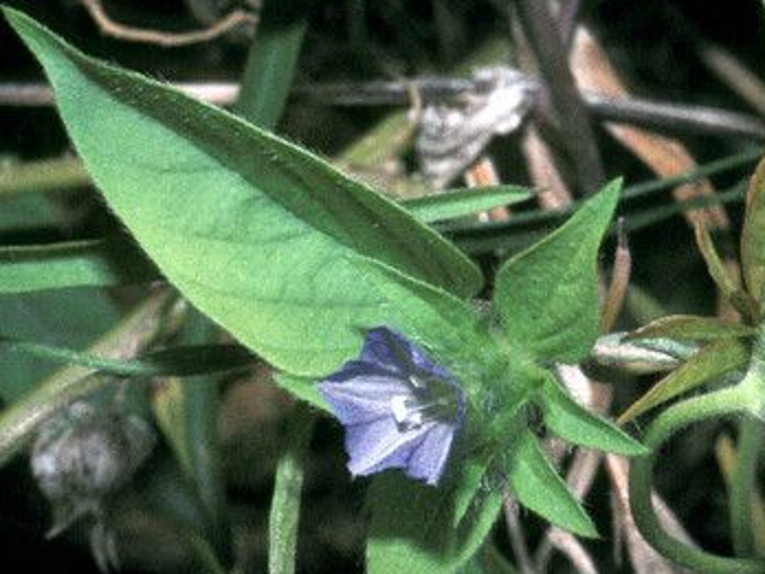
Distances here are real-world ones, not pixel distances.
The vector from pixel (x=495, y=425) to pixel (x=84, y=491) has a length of 2.1 inches.
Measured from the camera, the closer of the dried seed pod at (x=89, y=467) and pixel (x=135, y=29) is the dried seed pod at (x=89, y=467).
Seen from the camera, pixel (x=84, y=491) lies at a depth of 8.4 inches.
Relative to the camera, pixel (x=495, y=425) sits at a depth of 6.9 inches.
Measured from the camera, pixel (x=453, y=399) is 6.9 inches away.
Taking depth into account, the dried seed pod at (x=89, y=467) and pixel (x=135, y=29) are 2.5 inches apart.
